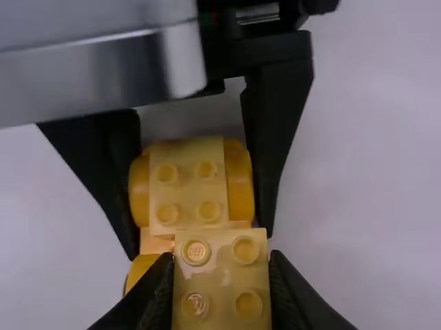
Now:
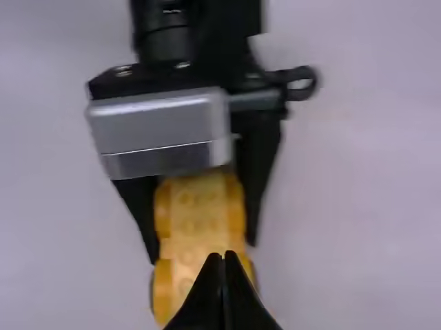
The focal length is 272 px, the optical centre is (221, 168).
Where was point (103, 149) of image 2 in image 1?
moved
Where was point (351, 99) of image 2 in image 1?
[403, 67]
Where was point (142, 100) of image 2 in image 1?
moved
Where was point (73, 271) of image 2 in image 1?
[12, 282]
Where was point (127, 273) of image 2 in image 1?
[78, 291]
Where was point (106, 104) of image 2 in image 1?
moved
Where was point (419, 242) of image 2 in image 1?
out of view
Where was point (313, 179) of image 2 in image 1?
[339, 179]
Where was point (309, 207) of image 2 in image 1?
[328, 219]
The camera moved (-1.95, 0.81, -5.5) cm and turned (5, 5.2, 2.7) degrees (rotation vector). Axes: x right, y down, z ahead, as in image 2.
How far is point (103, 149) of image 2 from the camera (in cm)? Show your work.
Same point in image 1: it moved, so can't triangulate
Depth by eye ≈ 8.4 cm
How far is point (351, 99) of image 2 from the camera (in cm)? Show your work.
Same point in image 1: (403, 67)
Lens distortion: small
With the camera's turn undone = (403, 67) rotated by (-5, -5.2, -2.7) degrees = (361, 91)
Parallax in x = 361 - 351 = 10 px
Pixels from centre = 361 - 221 = 140 px
Depth = (focal length · move right - pixels from centre · move ahead) / parallax = (272 · (-1.95) - 140 · (-5.5)) / 10 = (-530.4 - (-770)) / 10 = 239.6 / 10 = 24.0 cm
